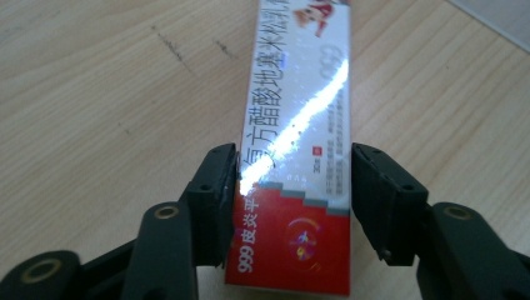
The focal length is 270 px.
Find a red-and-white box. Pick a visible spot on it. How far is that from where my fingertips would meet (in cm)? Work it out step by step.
Where the fingertips would meet: at (288, 168), depth ≈ 11.4 cm
Red-and-white box: at (294, 188), depth ≈ 8.8 cm
Ahead = object depth - fingertip depth = 8.8 - 11.4 = -2.6 cm
Right of the fingertips ≈ 0.0 cm
Down from the fingertips ≈ 0.5 cm
Total distance = sqrt(ahead^2 + right^2 + down^2) = sqrt((-2.6)^2 + 0.0^2 + 0.5^2) = 2.6 cm
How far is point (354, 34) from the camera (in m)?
0.141
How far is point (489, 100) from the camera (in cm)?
12.7
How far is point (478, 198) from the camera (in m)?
0.112
